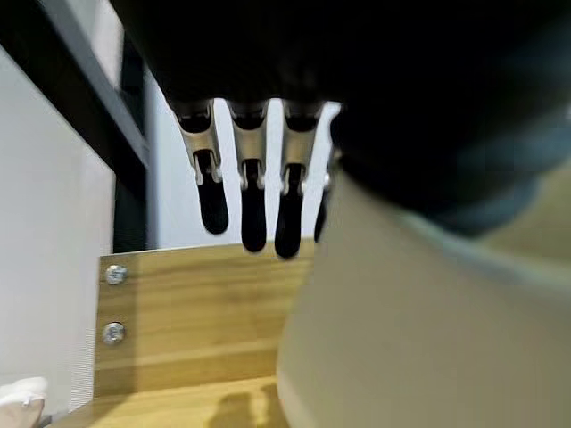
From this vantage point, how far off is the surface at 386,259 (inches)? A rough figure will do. 3 inches.
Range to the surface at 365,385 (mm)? 82 millimeters.
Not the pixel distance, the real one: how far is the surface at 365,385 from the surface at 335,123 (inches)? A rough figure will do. 3 inches.
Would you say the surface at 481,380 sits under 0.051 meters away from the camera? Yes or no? No.
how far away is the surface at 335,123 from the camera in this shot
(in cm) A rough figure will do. 7 centimeters.
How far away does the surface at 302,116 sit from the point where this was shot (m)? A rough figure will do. 0.11 meters.
